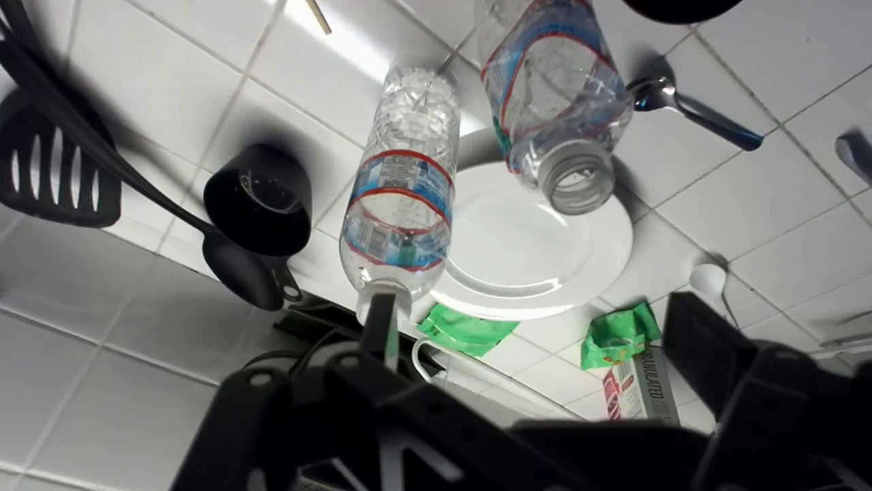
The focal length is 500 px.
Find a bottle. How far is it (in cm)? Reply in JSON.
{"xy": [395, 241], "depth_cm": 26.2}
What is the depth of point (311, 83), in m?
0.381
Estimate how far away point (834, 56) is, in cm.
33.6
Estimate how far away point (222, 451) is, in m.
0.086
